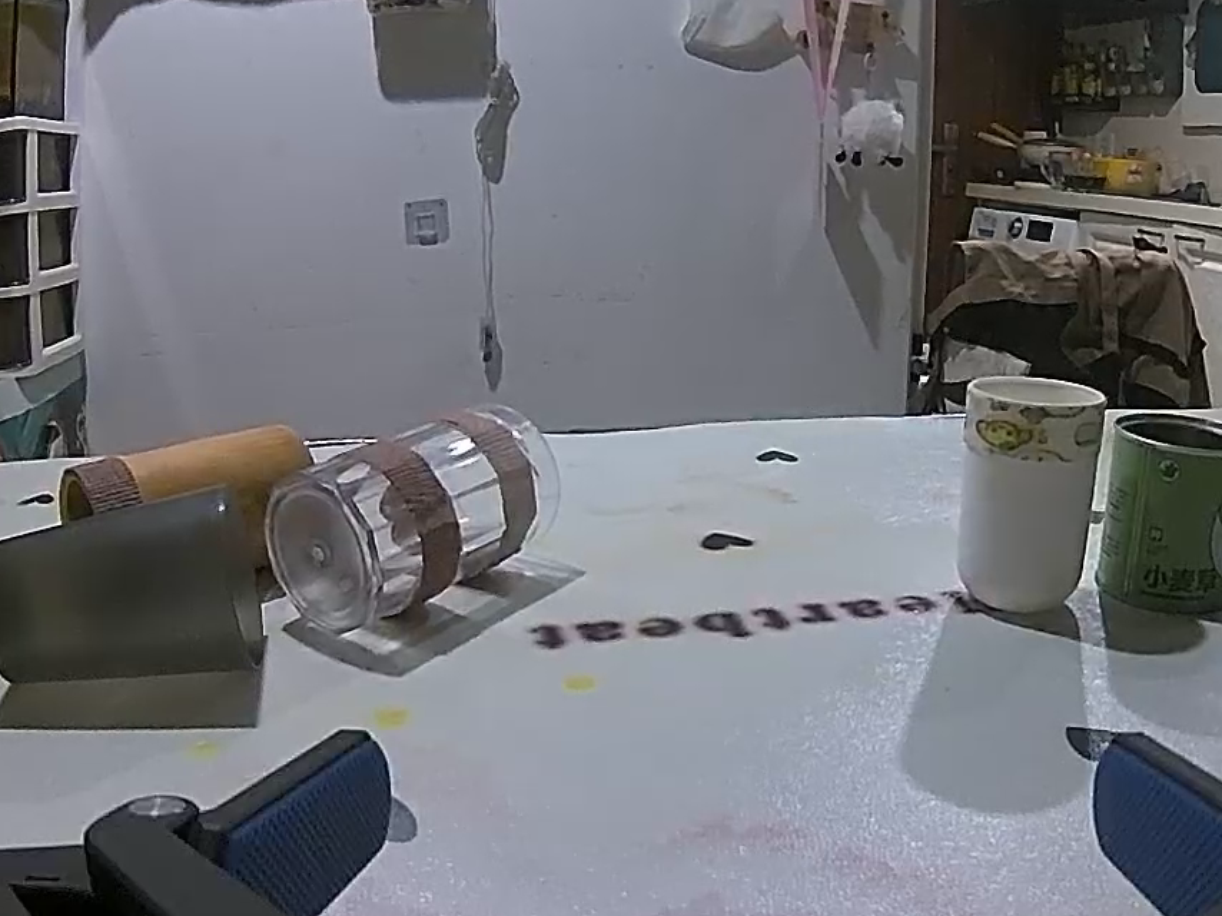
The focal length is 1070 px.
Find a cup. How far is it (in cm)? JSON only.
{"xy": [1033, 432], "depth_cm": 44.8}
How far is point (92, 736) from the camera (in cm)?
34.4
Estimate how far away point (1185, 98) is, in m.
2.939
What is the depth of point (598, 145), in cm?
129.9
